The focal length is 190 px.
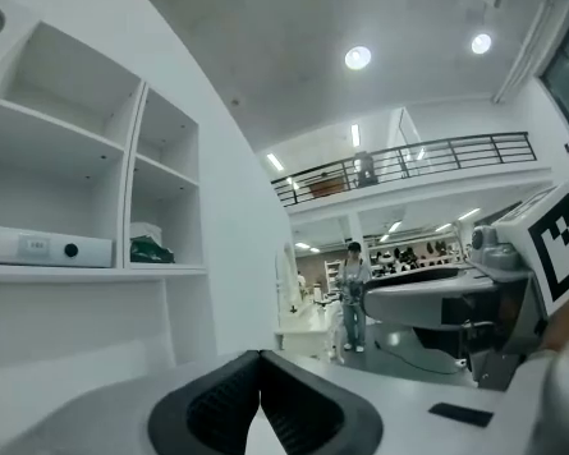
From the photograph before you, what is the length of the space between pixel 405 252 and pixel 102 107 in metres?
4.813

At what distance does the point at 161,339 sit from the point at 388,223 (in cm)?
478.7

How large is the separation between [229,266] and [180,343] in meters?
0.572

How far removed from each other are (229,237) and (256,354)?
1154mm

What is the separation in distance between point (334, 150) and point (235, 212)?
391.4cm

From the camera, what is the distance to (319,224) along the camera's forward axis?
4.300 meters

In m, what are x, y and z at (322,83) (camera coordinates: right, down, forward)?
(0.791, -2.772, 3.375)

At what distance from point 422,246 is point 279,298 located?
3.957 metres

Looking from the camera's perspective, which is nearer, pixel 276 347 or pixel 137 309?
pixel 137 309

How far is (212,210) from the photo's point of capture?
109.2 centimetres

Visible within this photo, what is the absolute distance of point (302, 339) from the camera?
1.424 m

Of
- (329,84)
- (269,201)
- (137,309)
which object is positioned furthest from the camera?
(329,84)

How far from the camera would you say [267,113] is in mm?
3829

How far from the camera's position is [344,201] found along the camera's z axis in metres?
3.961

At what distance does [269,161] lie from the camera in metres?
4.619

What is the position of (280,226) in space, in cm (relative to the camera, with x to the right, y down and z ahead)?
(-4.5, -0.9, 234.5)

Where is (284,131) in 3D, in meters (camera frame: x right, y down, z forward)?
(0.035, -2.117, 4.107)

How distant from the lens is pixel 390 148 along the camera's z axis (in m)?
4.137

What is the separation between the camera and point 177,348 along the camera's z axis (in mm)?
588

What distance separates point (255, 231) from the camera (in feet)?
5.216

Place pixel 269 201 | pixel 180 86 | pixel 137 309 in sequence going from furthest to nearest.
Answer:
1. pixel 269 201
2. pixel 180 86
3. pixel 137 309

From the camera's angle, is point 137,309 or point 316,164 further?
point 316,164

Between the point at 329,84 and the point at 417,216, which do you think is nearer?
the point at 329,84
